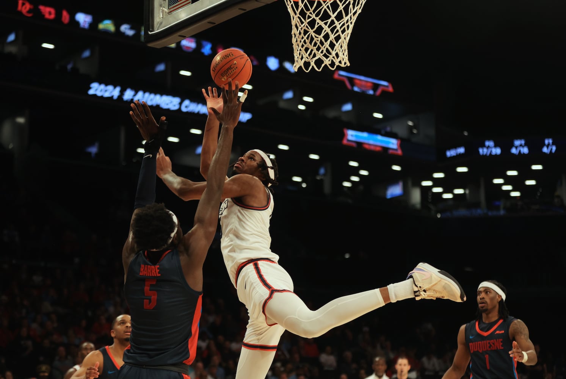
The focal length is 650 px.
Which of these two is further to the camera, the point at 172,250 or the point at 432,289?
the point at 432,289

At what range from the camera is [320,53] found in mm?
6758

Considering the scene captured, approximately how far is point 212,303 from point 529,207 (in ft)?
53.3

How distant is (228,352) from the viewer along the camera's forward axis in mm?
14625

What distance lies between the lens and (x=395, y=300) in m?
4.81

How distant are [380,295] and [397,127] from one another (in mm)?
29088

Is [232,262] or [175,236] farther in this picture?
[232,262]

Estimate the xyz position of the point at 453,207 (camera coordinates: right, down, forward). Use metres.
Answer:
(7.85, 0.83, 30.08)

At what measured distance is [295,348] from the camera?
16.0 meters

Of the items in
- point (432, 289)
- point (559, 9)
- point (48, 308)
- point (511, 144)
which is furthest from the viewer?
point (511, 144)

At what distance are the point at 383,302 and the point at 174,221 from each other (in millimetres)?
1953

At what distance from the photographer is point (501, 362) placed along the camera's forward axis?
261 inches

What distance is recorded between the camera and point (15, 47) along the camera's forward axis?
22.6 m

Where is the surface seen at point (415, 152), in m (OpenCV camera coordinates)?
(6.00, -1.69, 29.47)

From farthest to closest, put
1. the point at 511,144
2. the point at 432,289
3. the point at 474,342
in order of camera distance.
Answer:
the point at 511,144 → the point at 474,342 → the point at 432,289

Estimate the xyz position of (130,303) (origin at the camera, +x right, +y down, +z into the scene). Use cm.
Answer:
(-81, 61, 347)

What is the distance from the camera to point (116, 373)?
164 inches

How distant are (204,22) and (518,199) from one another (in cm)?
2831

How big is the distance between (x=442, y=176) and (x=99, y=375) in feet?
92.9

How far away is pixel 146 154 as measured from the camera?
399cm

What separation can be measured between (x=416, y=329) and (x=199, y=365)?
38.6ft

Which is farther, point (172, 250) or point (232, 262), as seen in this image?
point (232, 262)

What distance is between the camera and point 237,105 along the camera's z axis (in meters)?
4.23
